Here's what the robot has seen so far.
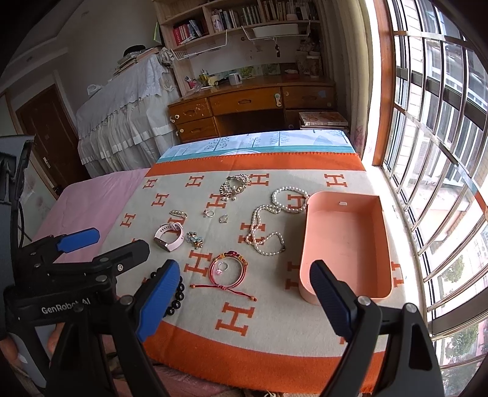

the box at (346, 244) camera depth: 26.5 cm
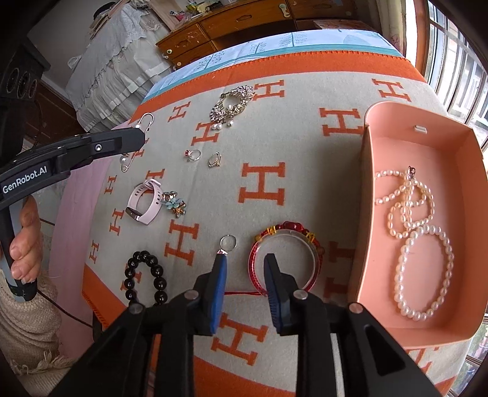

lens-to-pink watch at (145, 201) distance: 24.7 cm
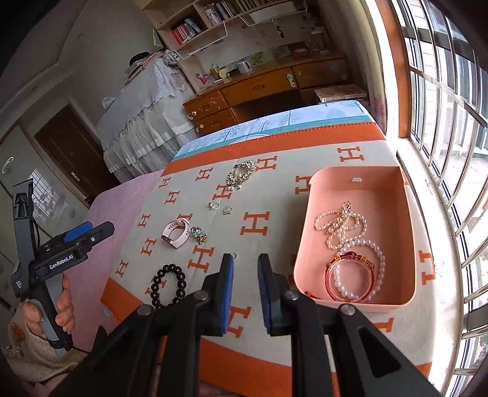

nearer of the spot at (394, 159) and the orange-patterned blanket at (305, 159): the spot at (394, 159)
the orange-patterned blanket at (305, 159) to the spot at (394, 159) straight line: 17.6 cm
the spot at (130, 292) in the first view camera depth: 28.6 cm
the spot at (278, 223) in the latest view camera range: 27.7 cm
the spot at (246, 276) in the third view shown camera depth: 24.5 cm
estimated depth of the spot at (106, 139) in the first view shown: 136.4 cm
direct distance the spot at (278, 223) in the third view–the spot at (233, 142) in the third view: 33.0 cm
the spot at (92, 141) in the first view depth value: 142.7 cm
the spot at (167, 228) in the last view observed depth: 36.9 cm
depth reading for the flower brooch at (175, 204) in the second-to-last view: 20.2 cm
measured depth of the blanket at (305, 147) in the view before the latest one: 17.1 cm
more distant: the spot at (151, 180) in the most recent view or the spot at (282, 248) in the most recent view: the spot at (151, 180) in the most recent view
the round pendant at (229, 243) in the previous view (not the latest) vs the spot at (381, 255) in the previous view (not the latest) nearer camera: the spot at (381, 255) in the previous view (not the latest)
